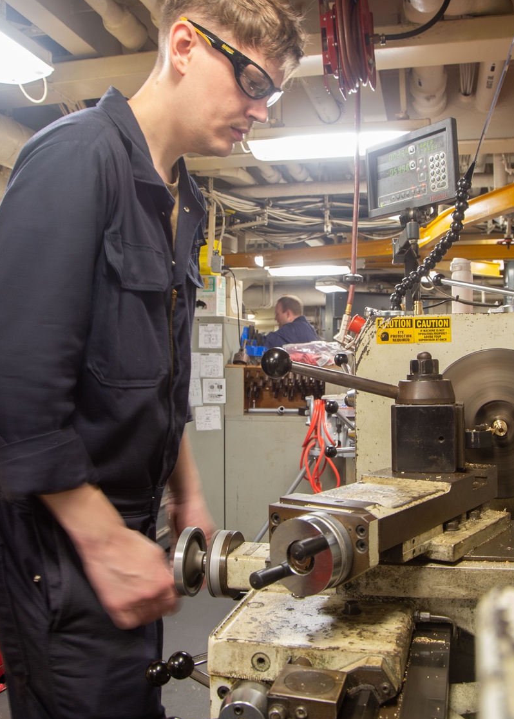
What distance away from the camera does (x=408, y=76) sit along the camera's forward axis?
9.93 ft

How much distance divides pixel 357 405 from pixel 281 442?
2107mm

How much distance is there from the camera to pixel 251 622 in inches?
25.0

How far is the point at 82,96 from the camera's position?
2.68m

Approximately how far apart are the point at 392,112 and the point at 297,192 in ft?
3.63

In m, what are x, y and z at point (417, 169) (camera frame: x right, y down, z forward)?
(0.42, -0.49, 1.56)

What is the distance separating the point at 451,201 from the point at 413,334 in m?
0.61

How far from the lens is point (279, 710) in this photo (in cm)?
48

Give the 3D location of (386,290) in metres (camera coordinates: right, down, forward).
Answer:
(1.54, -0.82, 7.09)

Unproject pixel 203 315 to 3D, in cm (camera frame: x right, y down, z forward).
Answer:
(-32, -25, 351)

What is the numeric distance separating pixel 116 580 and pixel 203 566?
11 cm

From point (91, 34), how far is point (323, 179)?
2.20 metres

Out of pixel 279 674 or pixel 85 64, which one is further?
pixel 85 64

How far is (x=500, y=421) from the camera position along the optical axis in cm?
111

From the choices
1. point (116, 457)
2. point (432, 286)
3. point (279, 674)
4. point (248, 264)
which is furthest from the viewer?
point (248, 264)

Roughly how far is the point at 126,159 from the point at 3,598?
0.61 m

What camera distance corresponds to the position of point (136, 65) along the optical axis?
8.07ft

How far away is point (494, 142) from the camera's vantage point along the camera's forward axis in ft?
11.2

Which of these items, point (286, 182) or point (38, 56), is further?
point (286, 182)

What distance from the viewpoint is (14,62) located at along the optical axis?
213 cm

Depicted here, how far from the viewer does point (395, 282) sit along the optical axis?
7405 mm

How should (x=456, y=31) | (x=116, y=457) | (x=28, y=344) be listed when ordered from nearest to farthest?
(x=28, y=344) → (x=116, y=457) → (x=456, y=31)

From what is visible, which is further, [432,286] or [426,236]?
[426,236]
